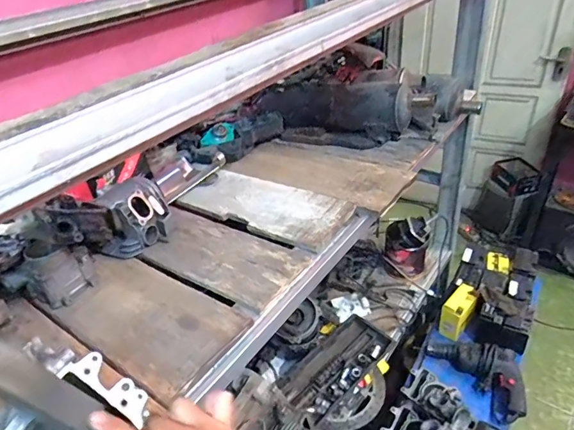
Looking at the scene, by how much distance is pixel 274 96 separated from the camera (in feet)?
3.709

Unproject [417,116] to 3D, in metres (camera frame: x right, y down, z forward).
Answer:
(0.306, -0.231, 1.016)

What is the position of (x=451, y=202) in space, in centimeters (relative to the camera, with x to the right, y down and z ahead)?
(59.0, -4.5, 154.7)

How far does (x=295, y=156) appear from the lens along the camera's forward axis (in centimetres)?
105.5

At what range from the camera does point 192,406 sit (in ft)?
1.361

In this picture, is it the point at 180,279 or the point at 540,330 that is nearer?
the point at 180,279

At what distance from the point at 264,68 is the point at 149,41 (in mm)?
612

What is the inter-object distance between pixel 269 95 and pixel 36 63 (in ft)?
1.744

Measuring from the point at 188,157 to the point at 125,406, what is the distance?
2.320 feet

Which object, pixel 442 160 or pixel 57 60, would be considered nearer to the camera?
pixel 57 60

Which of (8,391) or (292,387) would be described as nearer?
(8,391)

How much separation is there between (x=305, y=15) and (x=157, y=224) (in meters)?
0.485

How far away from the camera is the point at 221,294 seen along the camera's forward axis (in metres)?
0.706

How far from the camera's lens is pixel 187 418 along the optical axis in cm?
40.3

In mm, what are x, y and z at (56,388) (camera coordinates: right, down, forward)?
(-204, 154, 384)

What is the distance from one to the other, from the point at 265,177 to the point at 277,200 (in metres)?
0.142

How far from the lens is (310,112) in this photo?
110.3 cm

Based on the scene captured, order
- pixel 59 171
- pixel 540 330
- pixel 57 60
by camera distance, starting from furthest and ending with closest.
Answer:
pixel 540 330 → pixel 57 60 → pixel 59 171

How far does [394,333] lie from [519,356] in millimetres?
323

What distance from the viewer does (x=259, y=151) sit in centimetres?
108.2

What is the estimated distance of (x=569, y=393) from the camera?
152.5 centimetres

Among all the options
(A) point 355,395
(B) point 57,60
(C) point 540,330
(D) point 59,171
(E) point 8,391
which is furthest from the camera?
(C) point 540,330

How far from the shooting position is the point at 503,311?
3.910 feet
